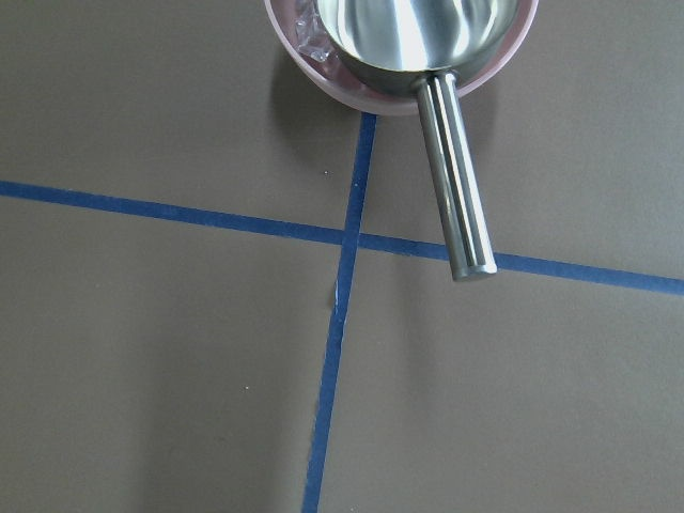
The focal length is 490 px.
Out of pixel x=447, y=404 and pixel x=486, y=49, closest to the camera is pixel x=486, y=49.
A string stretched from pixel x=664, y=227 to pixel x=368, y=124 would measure 205 mm.
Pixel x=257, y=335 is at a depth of 318 mm.
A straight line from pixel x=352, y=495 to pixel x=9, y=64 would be 363 mm long.
